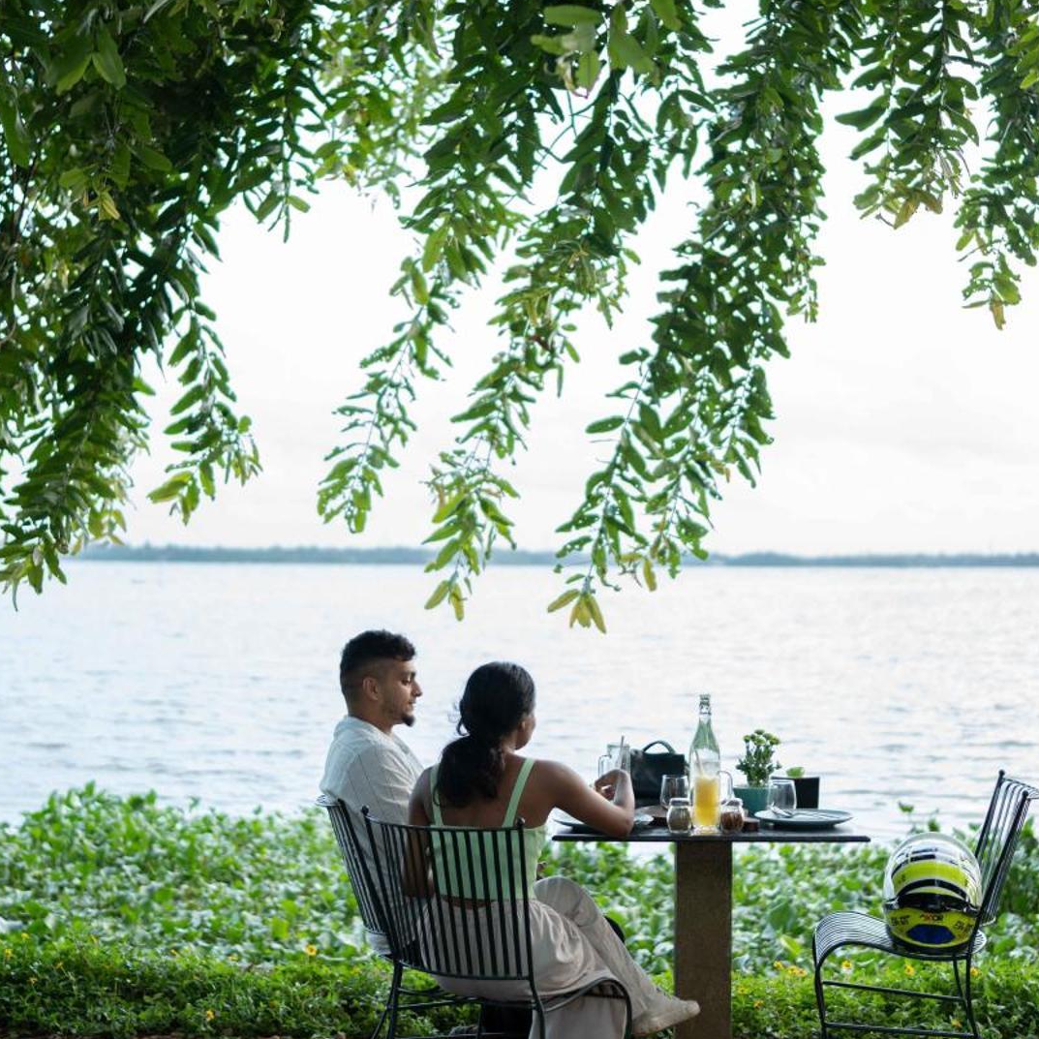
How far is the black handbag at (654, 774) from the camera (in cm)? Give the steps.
Endpoints: (656, 740), (656, 806)
Actual size: about 20.8 cm
Apparent size = 806 - 740 = 66 px
Focal length: about 1740 px
Depth = focal length * actual size / apparent size = 1740 * 20.8 / 66 = 548.4 cm
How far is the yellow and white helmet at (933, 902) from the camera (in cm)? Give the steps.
Endpoints: (932, 833), (932, 955)
Actual size: about 34.2 cm
Apparent size = 955 - 833 = 122 px
Depth = focal length * actual size / apparent size = 1740 * 34.2 / 122 = 487.8 cm
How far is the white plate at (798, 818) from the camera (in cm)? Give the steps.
Endpoints: (756, 819), (852, 819)
Actual size: about 28.7 cm
Apparent size = 852 - 756 = 96 px
Depth = focal length * actual size / apparent size = 1740 * 28.7 / 96 = 520.2 cm
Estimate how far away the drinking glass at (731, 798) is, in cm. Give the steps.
Endpoints: (729, 771), (729, 832)
Actual size: about 17.4 cm
Apparent size = 832 - 771 = 61 px
Depth = focal length * actual size / apparent size = 1740 * 17.4 / 61 = 496.3 cm
